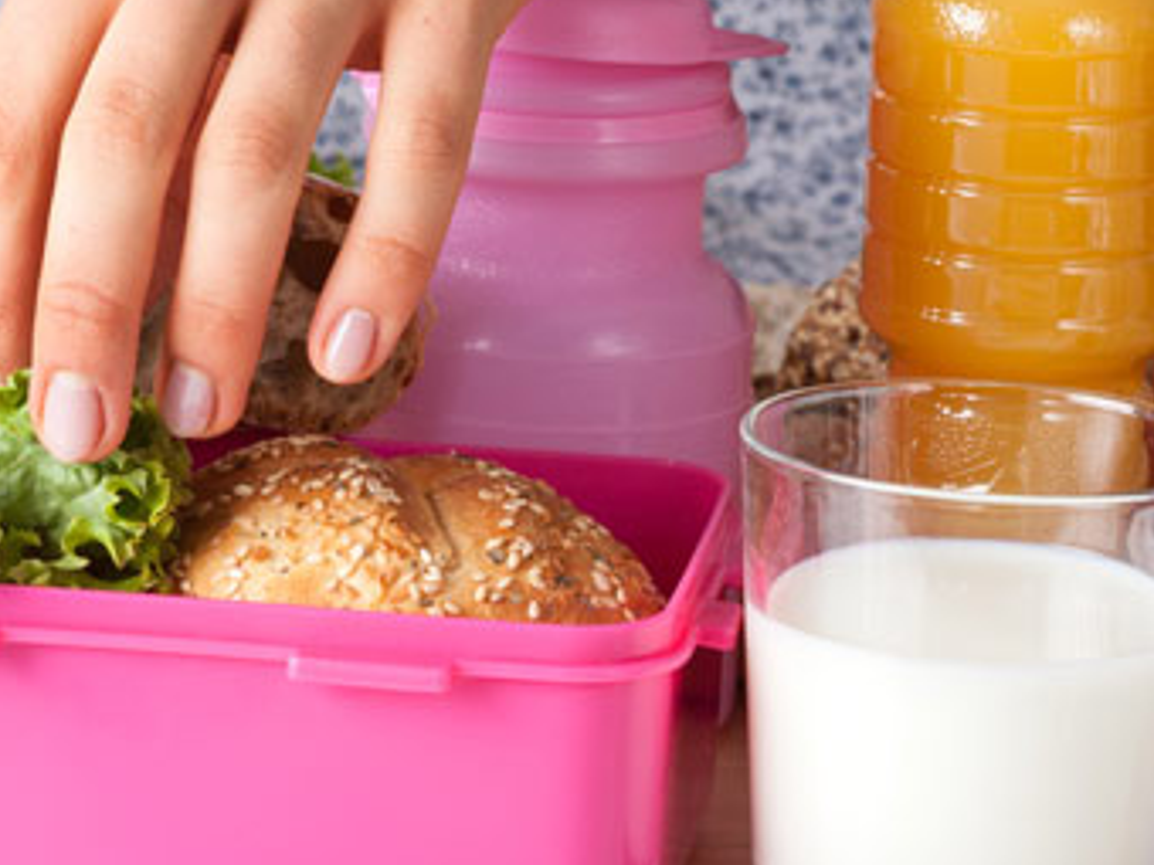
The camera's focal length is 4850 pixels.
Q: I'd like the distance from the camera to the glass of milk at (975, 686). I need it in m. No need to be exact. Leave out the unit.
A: 0.79
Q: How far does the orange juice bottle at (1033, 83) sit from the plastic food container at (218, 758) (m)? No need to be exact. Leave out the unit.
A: 0.20
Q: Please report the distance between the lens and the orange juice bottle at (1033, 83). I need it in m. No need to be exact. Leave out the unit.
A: 0.88
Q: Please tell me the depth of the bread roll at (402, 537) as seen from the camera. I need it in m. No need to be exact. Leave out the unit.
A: 0.82
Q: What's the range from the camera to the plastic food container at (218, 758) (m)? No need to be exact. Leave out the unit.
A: 0.82
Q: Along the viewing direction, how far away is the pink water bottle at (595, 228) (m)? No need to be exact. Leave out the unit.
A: 0.91
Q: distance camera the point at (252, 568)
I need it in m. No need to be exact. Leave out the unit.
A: 0.82
